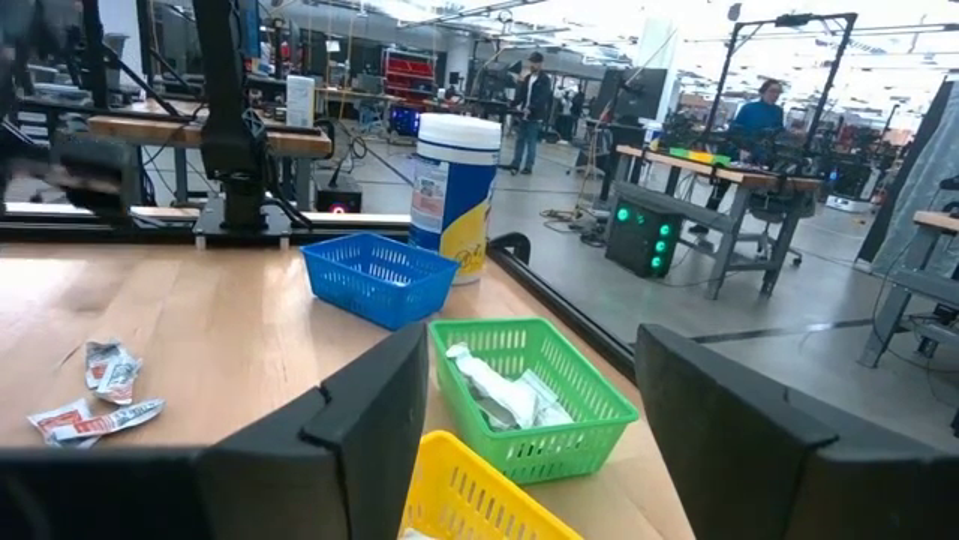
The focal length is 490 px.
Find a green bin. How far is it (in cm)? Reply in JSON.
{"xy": [537, 455], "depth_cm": 33.6}
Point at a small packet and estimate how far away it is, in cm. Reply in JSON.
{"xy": [128, 417], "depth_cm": 34.5}
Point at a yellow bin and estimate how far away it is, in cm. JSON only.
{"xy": [468, 503], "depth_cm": 26.9}
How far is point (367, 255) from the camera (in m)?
0.65
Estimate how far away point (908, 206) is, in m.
3.22
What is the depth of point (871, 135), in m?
3.95
